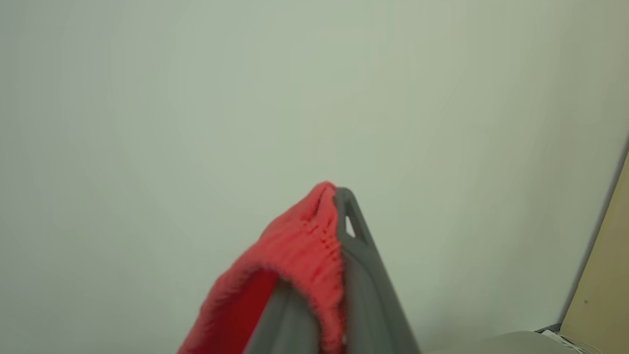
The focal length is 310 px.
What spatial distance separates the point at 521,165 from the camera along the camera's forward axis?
936mm

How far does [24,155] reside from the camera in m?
0.456

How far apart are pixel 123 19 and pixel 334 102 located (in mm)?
378

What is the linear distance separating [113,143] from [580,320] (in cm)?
141.9

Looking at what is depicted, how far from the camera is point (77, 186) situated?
497mm

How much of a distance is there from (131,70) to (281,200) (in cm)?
34.8

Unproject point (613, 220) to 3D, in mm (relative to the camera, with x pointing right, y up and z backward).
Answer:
(919, -134, -921)

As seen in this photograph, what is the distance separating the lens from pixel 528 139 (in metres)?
0.917

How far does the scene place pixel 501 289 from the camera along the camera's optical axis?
0.936 m

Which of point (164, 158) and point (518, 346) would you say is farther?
point (518, 346)

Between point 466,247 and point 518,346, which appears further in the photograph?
point 466,247

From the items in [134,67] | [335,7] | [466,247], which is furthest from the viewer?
[466,247]

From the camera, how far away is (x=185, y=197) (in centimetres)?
57.5

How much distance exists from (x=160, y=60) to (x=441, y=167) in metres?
0.668

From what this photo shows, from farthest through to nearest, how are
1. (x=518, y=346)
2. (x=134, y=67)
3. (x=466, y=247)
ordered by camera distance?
(x=466, y=247) > (x=518, y=346) > (x=134, y=67)

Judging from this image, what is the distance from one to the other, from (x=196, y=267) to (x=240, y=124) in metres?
0.300

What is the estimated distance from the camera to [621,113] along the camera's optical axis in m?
0.888

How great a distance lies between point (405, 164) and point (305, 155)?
26.2 centimetres

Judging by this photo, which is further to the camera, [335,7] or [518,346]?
[518,346]

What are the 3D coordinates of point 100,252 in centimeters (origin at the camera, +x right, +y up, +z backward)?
(-37.5, -13.2, -53.8)

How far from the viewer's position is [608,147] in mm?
944

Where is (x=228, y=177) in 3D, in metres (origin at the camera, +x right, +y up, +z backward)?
(-0.164, -0.002, -0.598)

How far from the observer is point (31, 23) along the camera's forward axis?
419 mm
